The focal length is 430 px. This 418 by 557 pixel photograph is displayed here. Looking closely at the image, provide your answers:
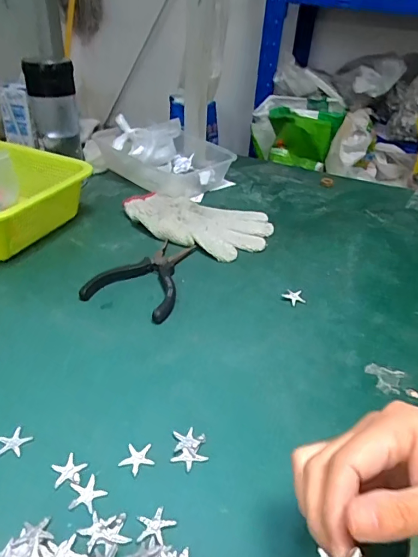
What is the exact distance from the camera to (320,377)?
1.246 feet

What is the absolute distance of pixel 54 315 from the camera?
0.441 metres

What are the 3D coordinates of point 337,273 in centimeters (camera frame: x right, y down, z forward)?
(15.3, -0.6, 51.6)

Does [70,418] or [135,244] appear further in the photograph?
[135,244]

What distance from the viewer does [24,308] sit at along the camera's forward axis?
449 millimetres

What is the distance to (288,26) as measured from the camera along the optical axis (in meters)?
1.772

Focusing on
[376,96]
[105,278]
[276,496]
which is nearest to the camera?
[276,496]

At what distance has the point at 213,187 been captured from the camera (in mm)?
734

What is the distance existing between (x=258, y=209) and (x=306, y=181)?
0.506 feet

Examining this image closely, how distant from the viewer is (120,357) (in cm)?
38.5

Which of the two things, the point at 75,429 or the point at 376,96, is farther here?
the point at 376,96

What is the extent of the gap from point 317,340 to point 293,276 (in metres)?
0.108

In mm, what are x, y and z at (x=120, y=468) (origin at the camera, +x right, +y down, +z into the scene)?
(-61, 131, 299)

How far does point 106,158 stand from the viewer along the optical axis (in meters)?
0.739

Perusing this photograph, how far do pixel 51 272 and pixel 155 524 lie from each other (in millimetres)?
318

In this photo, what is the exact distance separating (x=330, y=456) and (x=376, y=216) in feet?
1.696

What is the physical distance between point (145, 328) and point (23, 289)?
0.514 feet

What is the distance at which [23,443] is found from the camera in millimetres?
312

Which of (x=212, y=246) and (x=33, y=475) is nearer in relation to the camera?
(x=33, y=475)

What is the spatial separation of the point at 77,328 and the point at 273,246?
27.4 centimetres

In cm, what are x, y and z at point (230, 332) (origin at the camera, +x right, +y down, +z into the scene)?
(2.1, 5.3, 42.7)

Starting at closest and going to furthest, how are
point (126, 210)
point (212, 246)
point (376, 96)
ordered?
point (212, 246) < point (126, 210) < point (376, 96)

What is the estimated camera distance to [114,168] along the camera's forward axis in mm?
740
